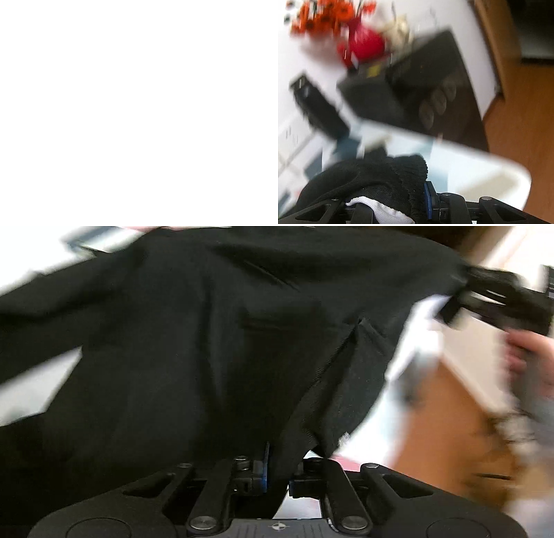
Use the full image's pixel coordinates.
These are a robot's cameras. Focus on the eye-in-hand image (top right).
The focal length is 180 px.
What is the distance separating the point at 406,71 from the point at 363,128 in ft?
0.77

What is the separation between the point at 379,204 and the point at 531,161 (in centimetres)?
112.3

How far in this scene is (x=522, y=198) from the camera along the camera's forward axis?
208 mm

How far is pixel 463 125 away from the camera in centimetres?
64.7

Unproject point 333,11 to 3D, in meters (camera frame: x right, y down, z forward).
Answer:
(-0.247, -0.320, 0.468)

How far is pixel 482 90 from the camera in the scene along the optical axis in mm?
1256

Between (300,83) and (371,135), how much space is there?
26.9cm

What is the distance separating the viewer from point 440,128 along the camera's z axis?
0.55 meters

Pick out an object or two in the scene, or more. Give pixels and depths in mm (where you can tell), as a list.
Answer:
- white desk (488, 175): 258 mm
- garment (381, 177)

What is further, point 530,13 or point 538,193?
point 530,13

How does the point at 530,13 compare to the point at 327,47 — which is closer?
the point at 327,47

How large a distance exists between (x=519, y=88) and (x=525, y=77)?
0.700 feet

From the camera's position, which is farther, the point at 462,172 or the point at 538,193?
the point at 538,193

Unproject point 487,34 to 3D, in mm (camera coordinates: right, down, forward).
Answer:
(483, -542, 1122)

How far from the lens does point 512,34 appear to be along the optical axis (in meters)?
1.43

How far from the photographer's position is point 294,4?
47.6cm

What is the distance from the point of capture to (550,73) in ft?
4.90

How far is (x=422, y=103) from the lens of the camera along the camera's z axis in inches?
18.89
